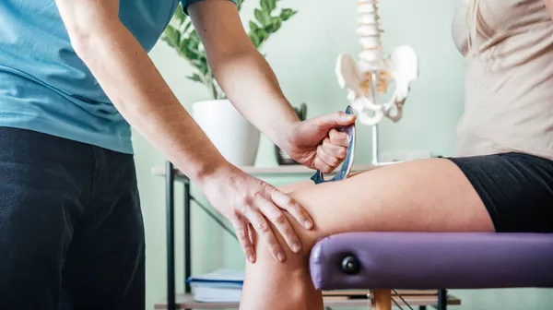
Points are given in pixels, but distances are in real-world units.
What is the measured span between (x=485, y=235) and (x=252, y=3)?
4.94ft

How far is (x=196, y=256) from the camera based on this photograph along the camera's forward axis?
2070 millimetres

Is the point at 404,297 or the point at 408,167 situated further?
the point at 404,297

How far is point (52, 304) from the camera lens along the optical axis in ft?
2.83

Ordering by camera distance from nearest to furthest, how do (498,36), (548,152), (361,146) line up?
(548,152) → (498,36) → (361,146)

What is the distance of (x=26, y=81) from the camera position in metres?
0.88

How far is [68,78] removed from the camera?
90 centimetres

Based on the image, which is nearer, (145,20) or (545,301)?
(145,20)

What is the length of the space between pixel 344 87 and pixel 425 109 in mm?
407

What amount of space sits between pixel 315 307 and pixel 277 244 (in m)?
0.11

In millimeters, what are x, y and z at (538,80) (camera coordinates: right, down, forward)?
(417, -118, 999)

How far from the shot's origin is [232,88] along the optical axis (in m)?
1.03

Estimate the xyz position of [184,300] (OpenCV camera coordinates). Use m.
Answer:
(-0.26, 0.41, 1.78)

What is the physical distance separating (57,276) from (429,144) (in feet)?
4.71

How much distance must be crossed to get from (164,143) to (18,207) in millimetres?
246

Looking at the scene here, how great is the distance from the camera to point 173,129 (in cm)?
72

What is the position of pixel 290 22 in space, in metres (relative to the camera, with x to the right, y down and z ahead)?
(0.05, -0.44, 2.07)

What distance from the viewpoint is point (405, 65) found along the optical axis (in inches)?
71.5

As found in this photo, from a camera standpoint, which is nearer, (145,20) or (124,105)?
(124,105)

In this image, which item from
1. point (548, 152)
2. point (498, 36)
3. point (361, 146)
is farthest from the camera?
point (361, 146)

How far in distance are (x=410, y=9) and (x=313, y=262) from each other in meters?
1.50

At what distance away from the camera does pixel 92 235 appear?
997mm

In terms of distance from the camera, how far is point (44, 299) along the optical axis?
0.85m
